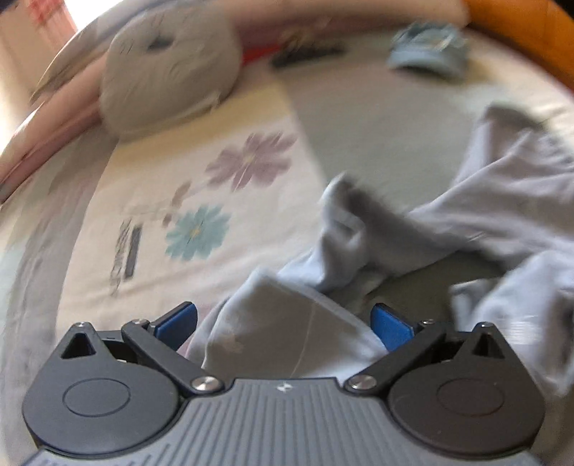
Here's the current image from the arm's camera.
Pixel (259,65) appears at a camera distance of 19.5 in.
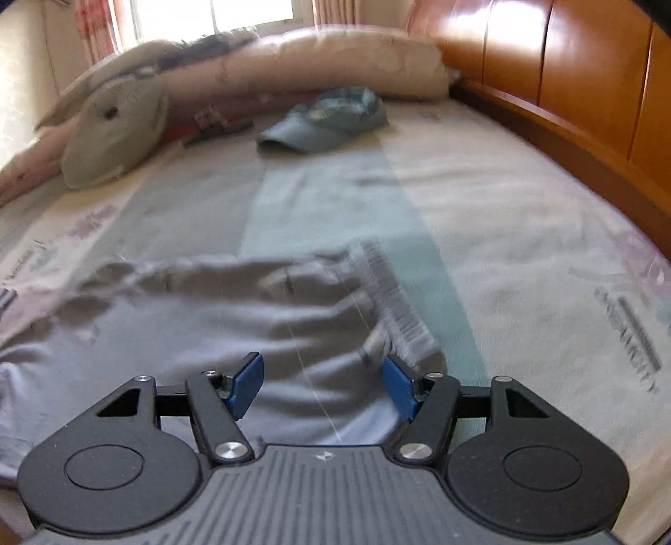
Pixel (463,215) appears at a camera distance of 11.2 in.
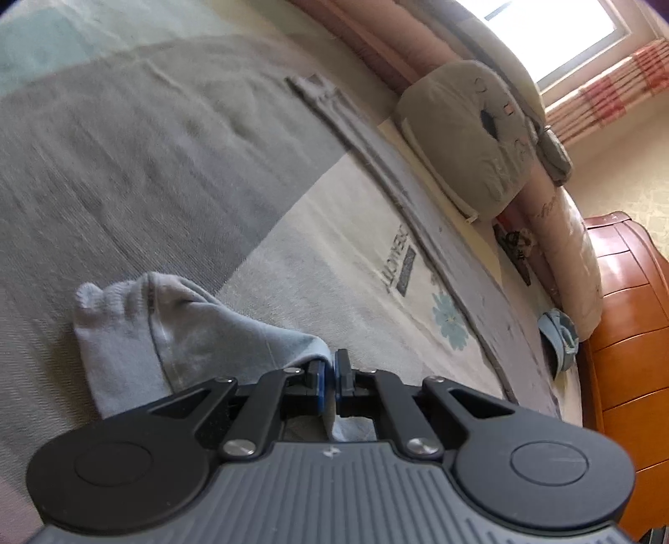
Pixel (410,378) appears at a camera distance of 9.6 in.
